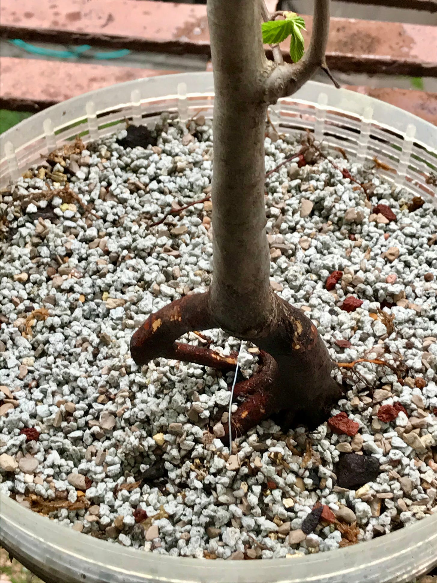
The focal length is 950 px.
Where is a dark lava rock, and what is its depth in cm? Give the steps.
Pixel: (356, 470)
Endpoints: (337, 475), (378, 464)
Apparent size = sqrt((378 - 337)^2 + (475 - 464)^2) = 42 px
Physical size: about 2.2 cm
Depth = focal length * physical size / apparent size = 950 * 2.2 / 42 = 49.8 cm
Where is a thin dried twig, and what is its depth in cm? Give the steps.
Pixel: (366, 361)
Endpoints: (336, 362), (396, 367)
Apparent size = sqrt((396 - 336)^2 + (367 - 362)^2) = 60 px
Physical size: about 3.3 cm
Depth = focal length * physical size / apparent size = 950 * 3.3 / 60 = 52.2 cm
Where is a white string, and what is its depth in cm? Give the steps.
Pixel: (230, 403)
Endpoints: (229, 454), (242, 342)
Apparent size = sqrt((242 - 229)^2 + (454 - 342)^2) = 113 px
Physical size: about 5.9 cm
Depth = focal length * physical size / apparent size = 950 * 5.9 / 113 = 49.6 cm
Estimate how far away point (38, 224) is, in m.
0.603
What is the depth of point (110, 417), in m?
0.516
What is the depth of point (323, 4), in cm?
36.5
